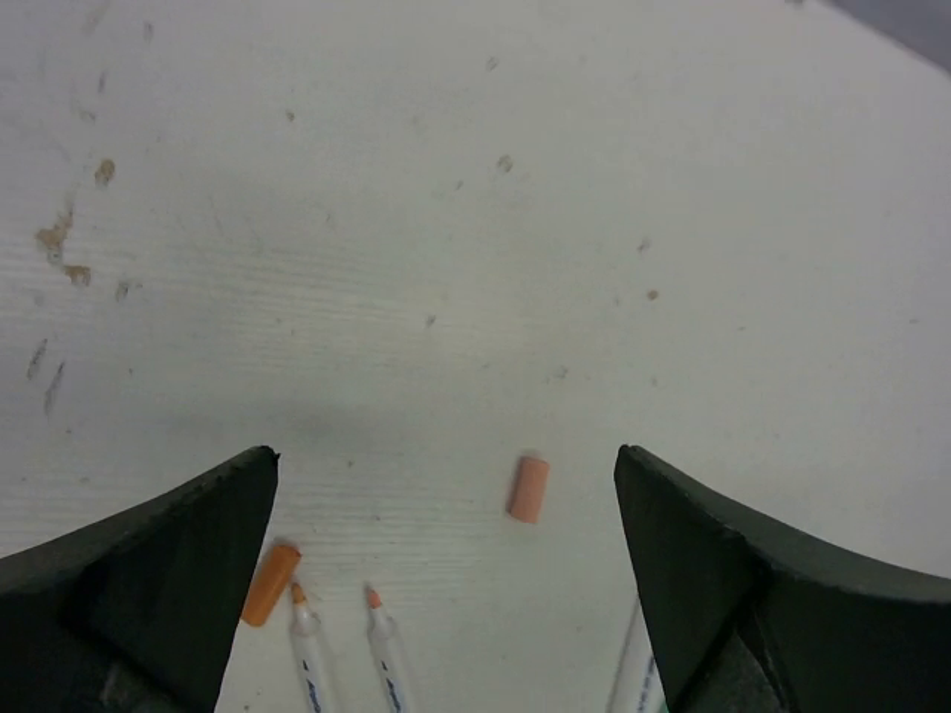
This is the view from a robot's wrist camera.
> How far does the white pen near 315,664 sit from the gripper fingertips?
15.3 centimeters.
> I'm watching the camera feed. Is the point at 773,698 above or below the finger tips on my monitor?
Below.
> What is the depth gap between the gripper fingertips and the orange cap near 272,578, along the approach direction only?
0.9 centimeters.
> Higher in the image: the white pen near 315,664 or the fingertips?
The fingertips.
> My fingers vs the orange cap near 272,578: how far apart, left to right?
Left: 7.7 centimeters.
